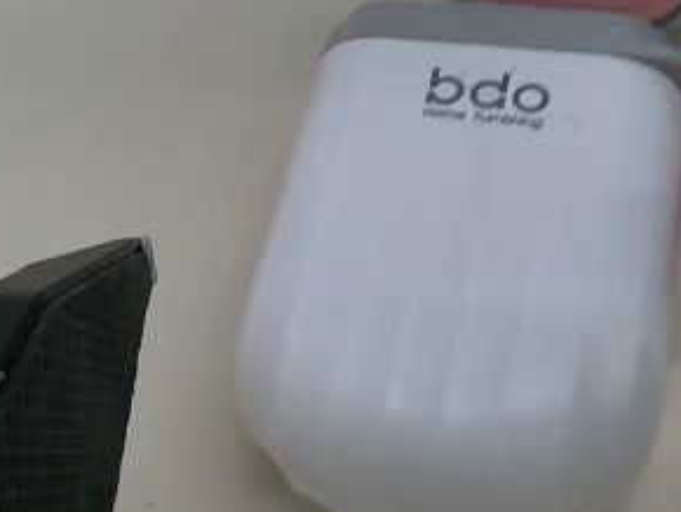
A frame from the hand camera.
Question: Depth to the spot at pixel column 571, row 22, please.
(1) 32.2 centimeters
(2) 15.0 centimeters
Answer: (2)

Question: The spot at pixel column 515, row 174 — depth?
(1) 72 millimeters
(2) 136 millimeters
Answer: (2)

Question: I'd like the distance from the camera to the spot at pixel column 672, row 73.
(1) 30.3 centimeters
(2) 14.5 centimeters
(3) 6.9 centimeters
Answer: (2)

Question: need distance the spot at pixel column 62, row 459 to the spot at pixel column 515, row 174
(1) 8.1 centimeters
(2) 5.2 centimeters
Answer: (1)

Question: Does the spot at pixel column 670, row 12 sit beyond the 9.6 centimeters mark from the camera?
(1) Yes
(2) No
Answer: (1)

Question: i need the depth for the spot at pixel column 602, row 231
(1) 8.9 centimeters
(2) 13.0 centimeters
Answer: (2)

